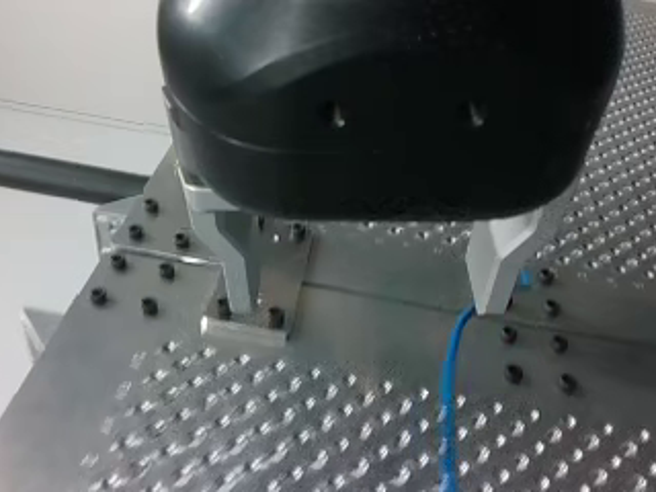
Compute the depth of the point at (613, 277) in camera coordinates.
Approx. 43.4 cm

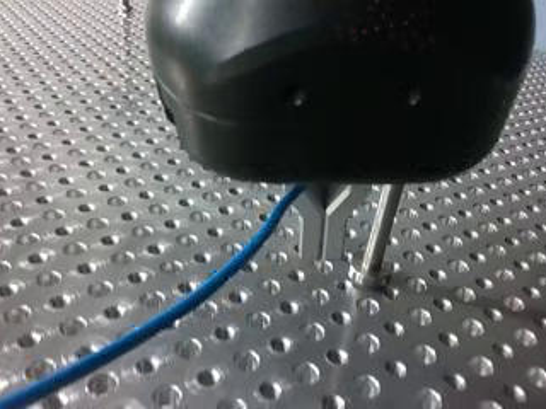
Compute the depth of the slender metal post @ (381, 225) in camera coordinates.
Approx. 20.0 cm

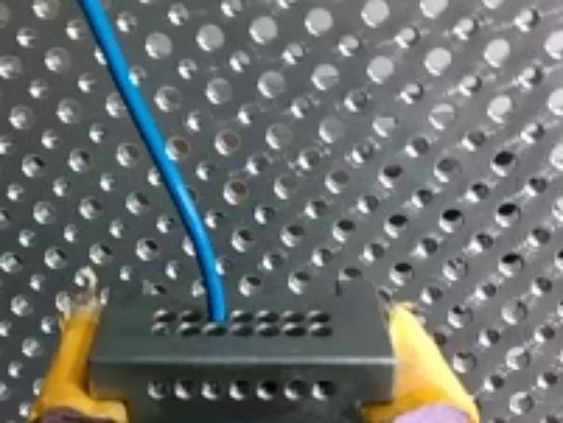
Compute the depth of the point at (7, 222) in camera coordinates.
Approx. 34.4 cm

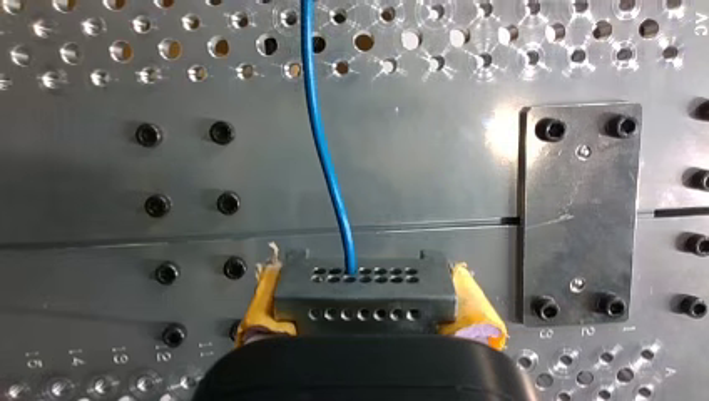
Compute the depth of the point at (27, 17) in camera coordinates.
Approx. 20.4 cm

